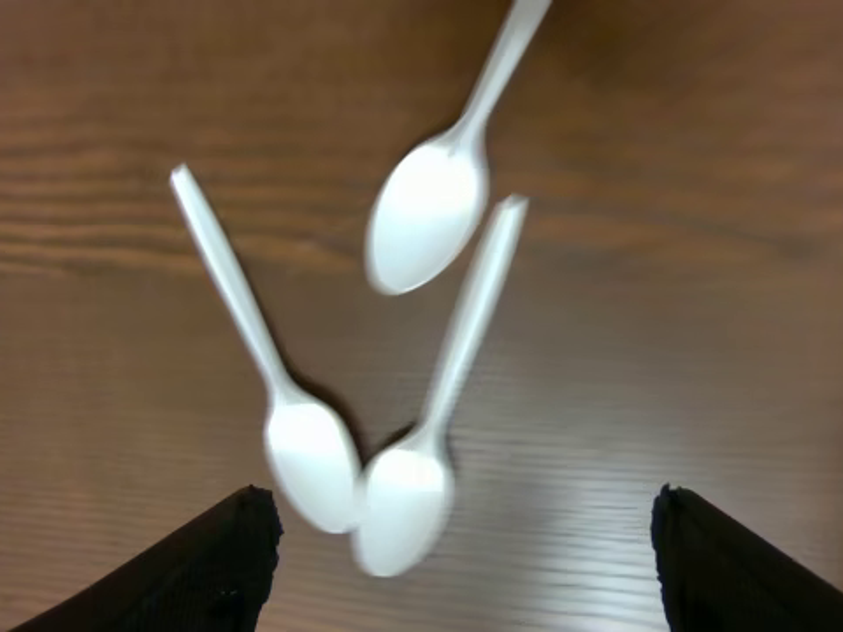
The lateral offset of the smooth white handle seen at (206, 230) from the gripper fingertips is 10.6 cm to the left.
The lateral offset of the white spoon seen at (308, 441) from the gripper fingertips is 6.4 cm to the left.
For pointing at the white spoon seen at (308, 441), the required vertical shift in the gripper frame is down.
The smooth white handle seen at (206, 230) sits 24.0 cm from the camera.
